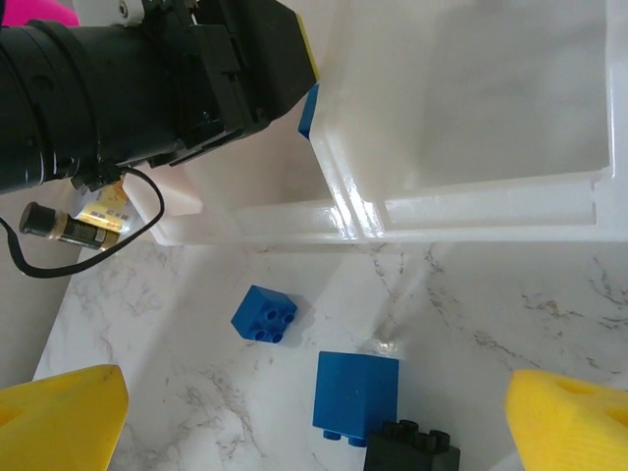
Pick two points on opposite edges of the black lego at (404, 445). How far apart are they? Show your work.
Physical size ~ 4.0 cm
Edge pixels: (367, 445), (452, 445)
Apparent size = 452 - 367 = 85 px
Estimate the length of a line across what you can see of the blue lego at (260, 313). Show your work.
Physical size ~ 3.6 cm
Edge pixels: (241, 303), (286, 328)
Apparent size = sqrt((286 - 241)**2 + (328 - 303)**2) = 51 px
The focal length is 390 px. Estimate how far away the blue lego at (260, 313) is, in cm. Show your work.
Distance = focal length * physical size / apparent size = 390 * 3.6 / 51 = 27.5 cm
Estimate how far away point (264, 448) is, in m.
0.25
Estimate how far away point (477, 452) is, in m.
0.17
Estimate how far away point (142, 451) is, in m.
0.34
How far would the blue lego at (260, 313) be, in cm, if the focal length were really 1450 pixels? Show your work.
Distance = focal length * physical size / apparent size = 1450 * 3.6 / 51 = 102.4 cm
